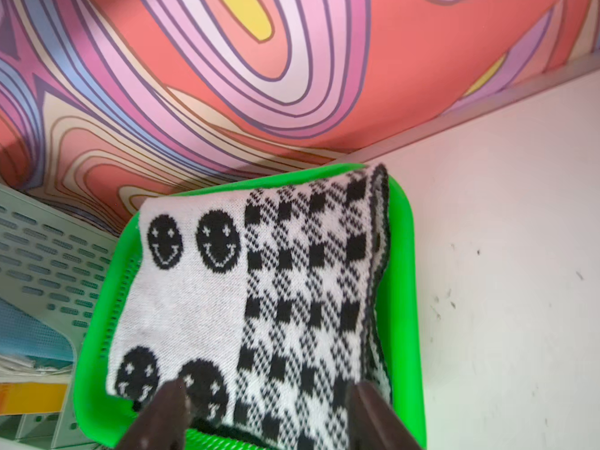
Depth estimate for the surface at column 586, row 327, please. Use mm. roughly 266 millimetres
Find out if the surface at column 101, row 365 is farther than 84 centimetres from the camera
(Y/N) N
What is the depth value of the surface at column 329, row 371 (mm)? roughly 213 millimetres
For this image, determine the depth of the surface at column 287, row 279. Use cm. roughly 26.3 centimetres
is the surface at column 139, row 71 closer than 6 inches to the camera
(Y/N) N
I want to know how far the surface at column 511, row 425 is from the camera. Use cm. roughly 25.8 centimetres
